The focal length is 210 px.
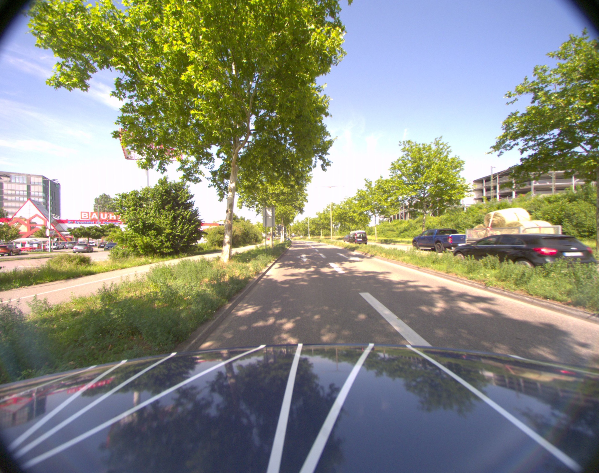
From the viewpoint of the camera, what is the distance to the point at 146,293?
608cm

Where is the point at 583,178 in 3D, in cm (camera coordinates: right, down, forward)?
(1726, -366, 1282)

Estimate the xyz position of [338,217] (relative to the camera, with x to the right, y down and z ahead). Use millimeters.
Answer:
(10161, -5700, 56432)

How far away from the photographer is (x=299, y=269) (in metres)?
10.1

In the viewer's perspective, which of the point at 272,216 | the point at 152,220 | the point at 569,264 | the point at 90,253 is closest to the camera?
the point at 569,264

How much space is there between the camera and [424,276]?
7739 mm

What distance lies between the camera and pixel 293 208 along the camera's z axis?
139ft

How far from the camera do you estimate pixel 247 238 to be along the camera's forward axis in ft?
139

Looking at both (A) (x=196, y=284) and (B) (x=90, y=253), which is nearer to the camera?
(A) (x=196, y=284)

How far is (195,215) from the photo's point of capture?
61.1ft

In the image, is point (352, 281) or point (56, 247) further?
point (56, 247)

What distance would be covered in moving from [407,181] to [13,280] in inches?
1154

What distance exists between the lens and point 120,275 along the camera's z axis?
9.82 m

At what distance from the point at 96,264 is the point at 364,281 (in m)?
12.9

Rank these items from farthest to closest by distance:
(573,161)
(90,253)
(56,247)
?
(56,247), (90,253), (573,161)

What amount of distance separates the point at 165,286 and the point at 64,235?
97419 millimetres

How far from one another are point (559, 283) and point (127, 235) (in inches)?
772

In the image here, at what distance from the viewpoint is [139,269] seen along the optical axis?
37.4 ft

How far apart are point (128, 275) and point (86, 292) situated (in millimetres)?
3219

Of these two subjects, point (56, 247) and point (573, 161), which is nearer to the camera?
point (573, 161)

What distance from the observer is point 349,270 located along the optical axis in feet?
31.1

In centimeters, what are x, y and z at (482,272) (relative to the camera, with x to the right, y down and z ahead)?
(521, 97, 604)

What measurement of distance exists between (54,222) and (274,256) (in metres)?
101
